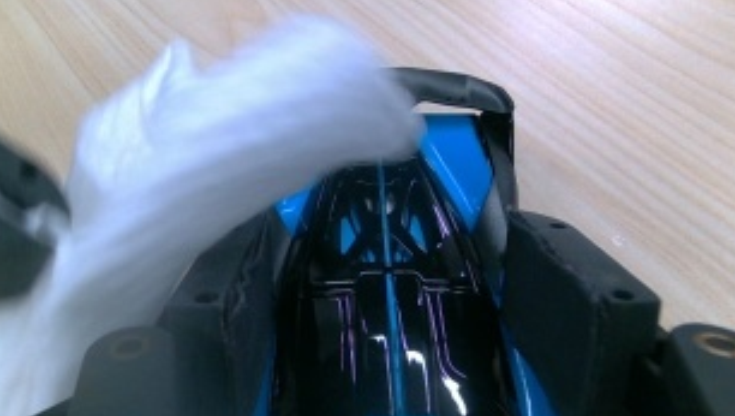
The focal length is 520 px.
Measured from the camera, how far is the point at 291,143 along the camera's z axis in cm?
10.6

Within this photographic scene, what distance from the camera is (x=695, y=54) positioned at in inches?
7.46

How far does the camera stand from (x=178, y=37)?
19.4cm

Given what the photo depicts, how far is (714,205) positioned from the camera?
15.2 cm

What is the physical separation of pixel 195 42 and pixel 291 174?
0.371ft

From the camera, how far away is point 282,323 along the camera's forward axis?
89mm

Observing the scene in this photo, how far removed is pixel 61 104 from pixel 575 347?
177 millimetres

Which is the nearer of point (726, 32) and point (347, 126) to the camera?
point (347, 126)

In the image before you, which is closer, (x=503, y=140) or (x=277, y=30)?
(x=503, y=140)

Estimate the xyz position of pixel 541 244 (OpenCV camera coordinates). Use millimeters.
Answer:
(27, 6, 82)

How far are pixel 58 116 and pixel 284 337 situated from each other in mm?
135

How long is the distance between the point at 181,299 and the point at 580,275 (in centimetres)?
5.3

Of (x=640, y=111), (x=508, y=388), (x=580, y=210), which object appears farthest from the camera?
(x=640, y=111)

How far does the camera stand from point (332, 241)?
0.096 m

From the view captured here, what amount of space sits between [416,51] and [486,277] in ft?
0.389

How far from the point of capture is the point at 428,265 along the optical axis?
9.1 centimetres

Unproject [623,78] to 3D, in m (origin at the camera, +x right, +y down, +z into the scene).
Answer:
(0.087, -0.044, 0.183)

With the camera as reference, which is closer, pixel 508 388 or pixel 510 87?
pixel 508 388

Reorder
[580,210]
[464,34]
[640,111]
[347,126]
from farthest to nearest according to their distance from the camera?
1. [464,34]
2. [640,111]
3. [580,210]
4. [347,126]

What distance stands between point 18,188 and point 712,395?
98 mm

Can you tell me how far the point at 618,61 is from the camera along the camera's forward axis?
0.615 ft

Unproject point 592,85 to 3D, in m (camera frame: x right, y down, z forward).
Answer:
(0.075, -0.041, 0.180)

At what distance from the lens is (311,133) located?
10.8 cm
